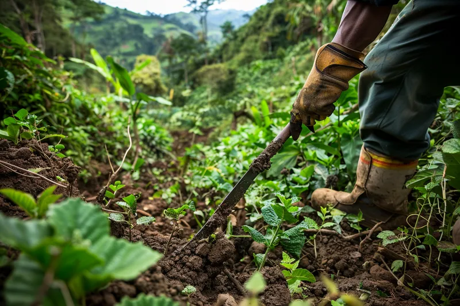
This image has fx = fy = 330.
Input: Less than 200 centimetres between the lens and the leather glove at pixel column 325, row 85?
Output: yes
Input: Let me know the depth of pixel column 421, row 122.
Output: roughly 83.6 centimetres
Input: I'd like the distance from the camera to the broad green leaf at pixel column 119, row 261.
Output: roughly 37.4 centimetres
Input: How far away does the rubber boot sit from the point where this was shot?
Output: roughly 90.4 centimetres
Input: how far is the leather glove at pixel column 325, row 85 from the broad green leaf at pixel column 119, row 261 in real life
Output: roughly 63.2 centimetres
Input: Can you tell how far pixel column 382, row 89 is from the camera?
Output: roughly 84.9 centimetres
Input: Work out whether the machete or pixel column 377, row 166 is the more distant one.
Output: pixel column 377, row 166
